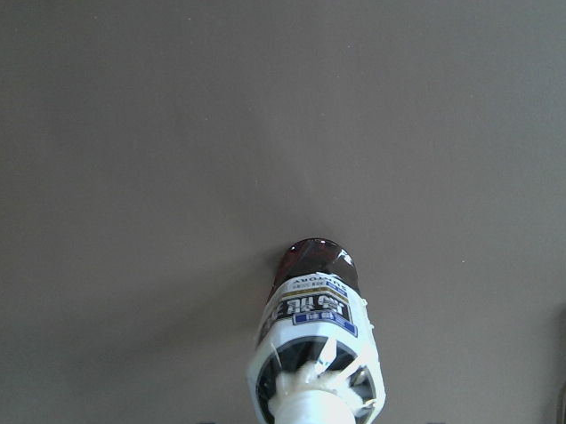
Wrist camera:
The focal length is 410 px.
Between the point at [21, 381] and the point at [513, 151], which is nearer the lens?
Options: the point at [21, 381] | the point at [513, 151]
the point at [513, 151]
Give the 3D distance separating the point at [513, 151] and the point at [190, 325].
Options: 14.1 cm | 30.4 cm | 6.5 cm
30.4 cm
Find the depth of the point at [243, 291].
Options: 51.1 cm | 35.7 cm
35.7 cm
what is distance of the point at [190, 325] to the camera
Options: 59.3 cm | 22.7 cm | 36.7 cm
36.7 cm
